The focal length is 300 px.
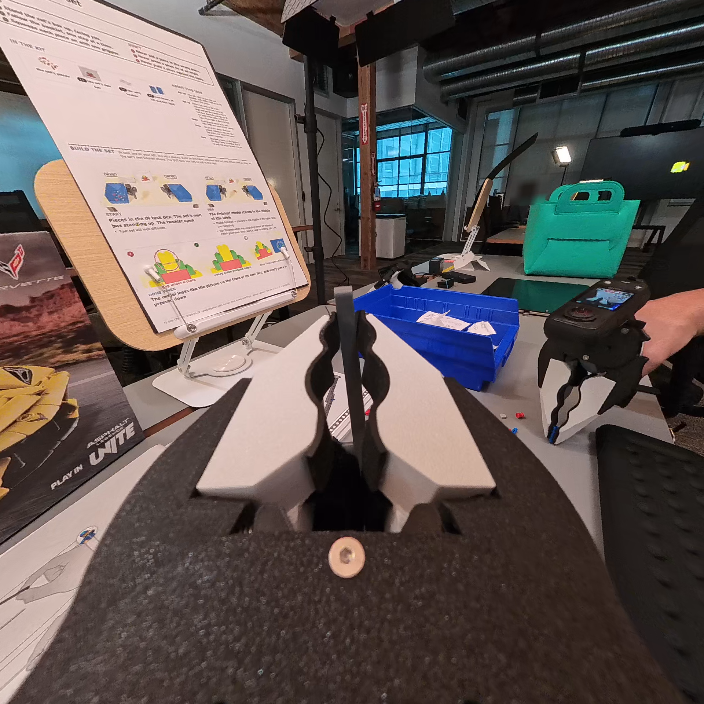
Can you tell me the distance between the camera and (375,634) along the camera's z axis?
0.04 meters

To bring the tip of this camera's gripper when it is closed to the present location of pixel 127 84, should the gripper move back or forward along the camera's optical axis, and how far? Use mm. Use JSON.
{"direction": "forward", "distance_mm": 250}

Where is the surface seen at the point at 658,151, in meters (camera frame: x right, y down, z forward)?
(4.678, -3.054, 4.510)

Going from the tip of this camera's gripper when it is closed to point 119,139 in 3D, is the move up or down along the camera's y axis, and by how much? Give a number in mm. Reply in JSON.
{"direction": "up", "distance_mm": 258}

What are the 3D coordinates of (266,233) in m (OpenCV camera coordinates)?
(-0.152, -0.212, 0.526)

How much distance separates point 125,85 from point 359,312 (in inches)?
20.96

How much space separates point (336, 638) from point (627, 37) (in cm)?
667.2

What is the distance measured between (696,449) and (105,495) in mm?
1966

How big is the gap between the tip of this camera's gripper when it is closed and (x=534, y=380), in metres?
0.47

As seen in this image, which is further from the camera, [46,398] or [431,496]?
[46,398]

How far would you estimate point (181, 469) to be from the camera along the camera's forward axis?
0.223 feet

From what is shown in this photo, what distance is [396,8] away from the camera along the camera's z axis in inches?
25.00

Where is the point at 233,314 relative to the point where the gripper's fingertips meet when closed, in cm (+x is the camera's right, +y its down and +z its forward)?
(-17.9, -4.2, 29.1)

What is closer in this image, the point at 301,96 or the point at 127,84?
the point at 127,84

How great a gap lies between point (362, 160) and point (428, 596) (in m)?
4.90

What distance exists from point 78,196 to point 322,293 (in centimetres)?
61.7

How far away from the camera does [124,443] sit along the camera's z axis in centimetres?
37.3

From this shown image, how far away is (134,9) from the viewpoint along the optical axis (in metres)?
2.78

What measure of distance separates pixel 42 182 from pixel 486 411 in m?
0.49

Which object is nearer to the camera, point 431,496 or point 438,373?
point 431,496

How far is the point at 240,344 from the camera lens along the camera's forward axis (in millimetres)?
659

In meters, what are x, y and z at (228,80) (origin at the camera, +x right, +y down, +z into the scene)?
(-1.539, -3.387, 3.685)

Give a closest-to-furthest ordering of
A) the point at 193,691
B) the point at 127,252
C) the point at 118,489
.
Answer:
the point at 193,691 → the point at 118,489 → the point at 127,252

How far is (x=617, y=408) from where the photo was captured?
0.42 metres

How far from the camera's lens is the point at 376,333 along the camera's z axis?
0.387ft

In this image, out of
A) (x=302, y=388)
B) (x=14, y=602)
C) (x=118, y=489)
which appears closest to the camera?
(x=302, y=388)

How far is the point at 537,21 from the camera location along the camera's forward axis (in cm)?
382.5
